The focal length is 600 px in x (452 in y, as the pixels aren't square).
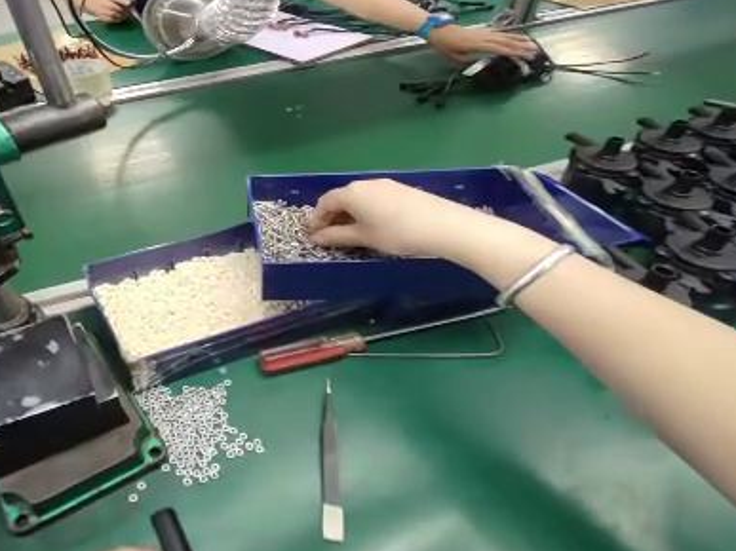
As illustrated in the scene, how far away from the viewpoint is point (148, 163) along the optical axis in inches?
35.63

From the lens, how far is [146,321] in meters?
0.513

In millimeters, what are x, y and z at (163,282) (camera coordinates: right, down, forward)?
(-177, 17, 540)

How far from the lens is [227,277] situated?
547 millimetres

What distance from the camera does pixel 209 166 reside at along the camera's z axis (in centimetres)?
89.3

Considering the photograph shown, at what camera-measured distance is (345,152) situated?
2.892 feet

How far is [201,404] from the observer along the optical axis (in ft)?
1.605

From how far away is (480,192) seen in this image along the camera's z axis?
22.84 inches

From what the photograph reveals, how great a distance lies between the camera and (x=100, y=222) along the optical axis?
38.63 inches

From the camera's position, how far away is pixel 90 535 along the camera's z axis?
0.424 metres
